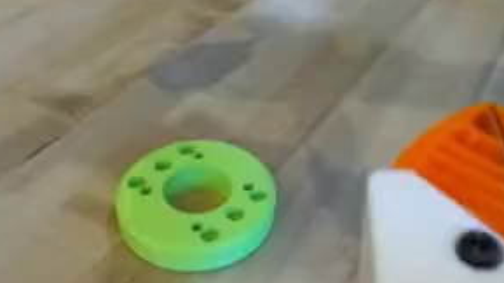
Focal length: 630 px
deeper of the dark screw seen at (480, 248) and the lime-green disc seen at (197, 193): lime-green disc
